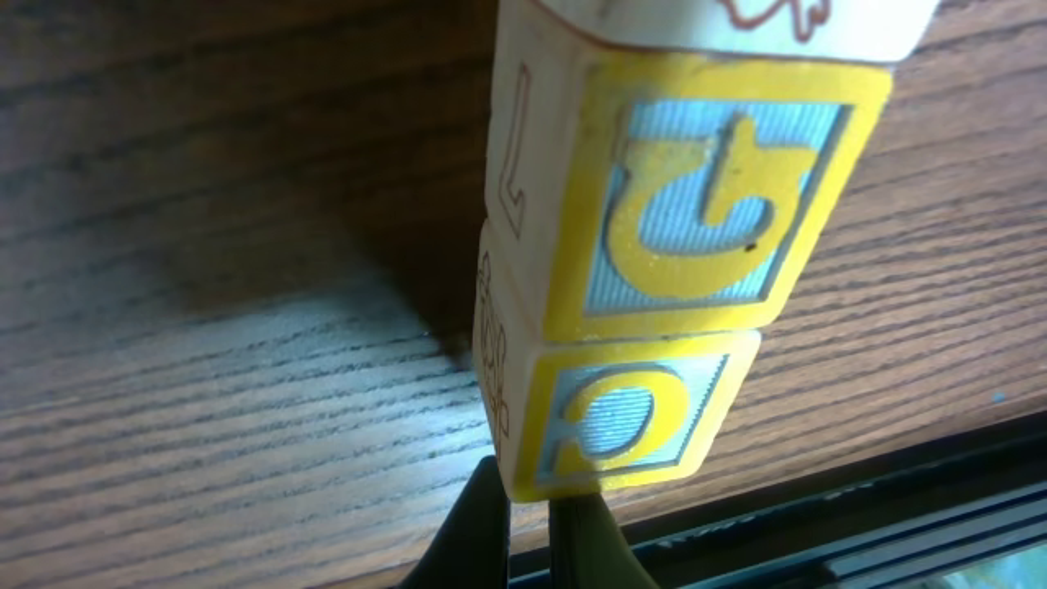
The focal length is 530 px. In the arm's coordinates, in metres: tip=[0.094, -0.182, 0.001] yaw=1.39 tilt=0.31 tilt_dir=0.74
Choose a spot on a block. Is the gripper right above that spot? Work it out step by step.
Block: pixel (674, 154)
Spot straight below the gripper: (502, 419)
Gap right in the picture ≈ 0.009 m
Gap up in the picture ≈ 0.068 m
Picture right, in the arm's axes = (cos(yaw), sin(yaw)) = (cos(1.39), sin(1.39)) = (0.180, 0.984)
Picture up, in the arm's axes = (-sin(yaw), cos(yaw)) = (-0.984, 0.180)
Move = gap right × picture right + gap up × picture up = 0.009 × (0.180, 0.984) + 0.068 × (-0.984, 0.180) = (-0.065, 0.021) m
New position = tip + move = (0.094, -0.182) + (-0.065, 0.021) = (0.029, -0.161) m
Distance to move = √((-0.065)² + 0.021²) = 0.068 m
Lined up (within 0.02 m)? 0.068 ≥ 0.02, so no
